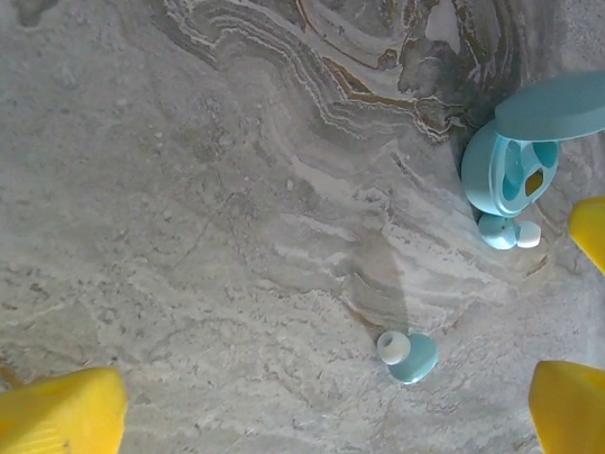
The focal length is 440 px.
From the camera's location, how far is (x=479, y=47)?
177mm

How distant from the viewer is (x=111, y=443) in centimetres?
9.1

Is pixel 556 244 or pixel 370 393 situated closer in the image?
pixel 370 393

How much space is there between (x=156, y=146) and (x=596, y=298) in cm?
32.7

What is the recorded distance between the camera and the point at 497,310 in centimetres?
22.2

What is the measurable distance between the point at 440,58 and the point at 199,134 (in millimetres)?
101

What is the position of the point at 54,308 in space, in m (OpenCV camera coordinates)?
(-0.056, 0.018, 0.100)

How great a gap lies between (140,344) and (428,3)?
14.5cm

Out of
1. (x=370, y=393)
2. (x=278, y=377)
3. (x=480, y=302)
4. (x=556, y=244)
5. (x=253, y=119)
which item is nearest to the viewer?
(x=253, y=119)

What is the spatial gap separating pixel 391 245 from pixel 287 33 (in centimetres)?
8.3

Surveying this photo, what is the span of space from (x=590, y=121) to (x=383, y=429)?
0.141 metres

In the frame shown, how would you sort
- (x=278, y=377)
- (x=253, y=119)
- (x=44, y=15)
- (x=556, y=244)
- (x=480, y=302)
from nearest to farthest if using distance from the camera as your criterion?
(x=44, y=15) < (x=253, y=119) < (x=278, y=377) < (x=480, y=302) < (x=556, y=244)

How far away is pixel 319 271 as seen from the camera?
145mm

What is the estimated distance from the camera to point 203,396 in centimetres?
12.7

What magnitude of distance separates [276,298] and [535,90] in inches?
5.01

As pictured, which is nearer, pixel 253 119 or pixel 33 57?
pixel 33 57

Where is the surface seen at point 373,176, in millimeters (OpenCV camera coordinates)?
(25, -17, 153)

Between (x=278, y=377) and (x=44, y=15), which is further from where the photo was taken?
(x=278, y=377)

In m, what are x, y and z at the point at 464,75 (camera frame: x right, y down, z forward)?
(0.065, -0.061, 0.173)

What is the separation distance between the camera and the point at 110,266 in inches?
4.17

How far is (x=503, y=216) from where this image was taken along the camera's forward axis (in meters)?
0.182

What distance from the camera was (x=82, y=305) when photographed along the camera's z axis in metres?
0.104

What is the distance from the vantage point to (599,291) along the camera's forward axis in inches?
12.17
